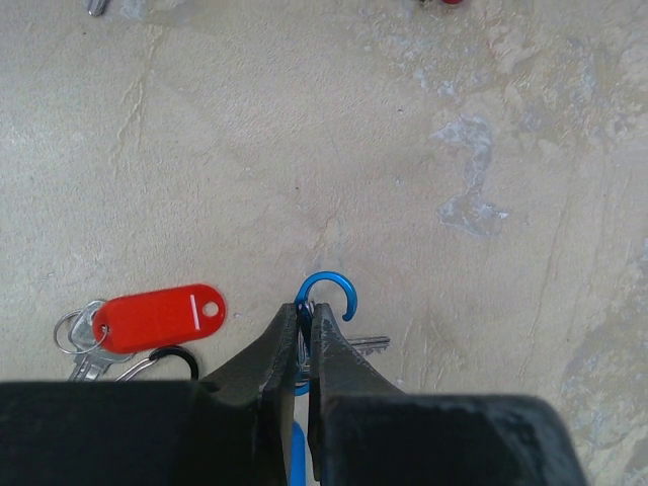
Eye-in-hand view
From the camera's view, relative to the silver key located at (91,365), the blue carabiner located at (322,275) is on the right.
Relative to the blue carabiner, the red tag is on the left in the image.
The answer for where the silver key is vertically in the image relative to the blue carabiner is down.
